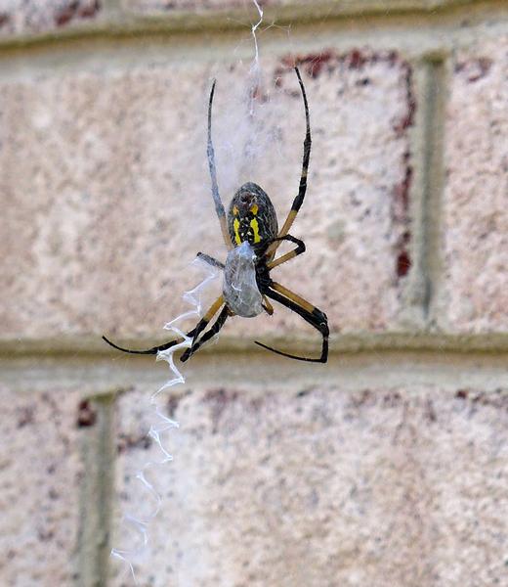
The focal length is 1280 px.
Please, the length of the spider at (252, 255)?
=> 5.3 cm
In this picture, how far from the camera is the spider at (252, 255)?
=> 24.3 cm
